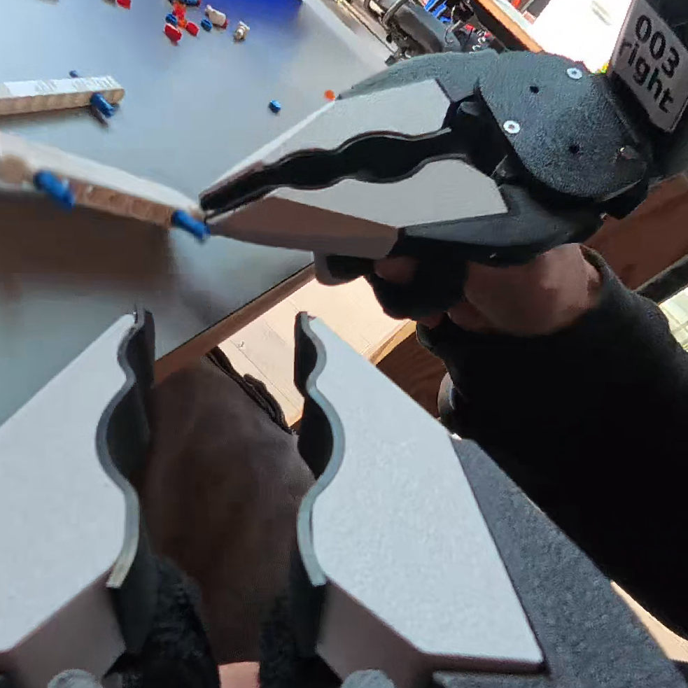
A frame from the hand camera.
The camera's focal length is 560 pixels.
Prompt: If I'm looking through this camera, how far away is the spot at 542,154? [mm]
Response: 222 mm.

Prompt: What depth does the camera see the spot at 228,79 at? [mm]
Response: 347 mm.

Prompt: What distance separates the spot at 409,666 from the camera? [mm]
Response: 64 mm.

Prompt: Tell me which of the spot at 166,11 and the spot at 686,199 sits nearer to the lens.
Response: The spot at 166,11.

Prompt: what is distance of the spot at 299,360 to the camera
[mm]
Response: 131 mm.

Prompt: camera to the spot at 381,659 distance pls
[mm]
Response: 66 mm.

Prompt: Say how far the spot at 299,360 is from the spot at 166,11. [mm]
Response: 324 mm.

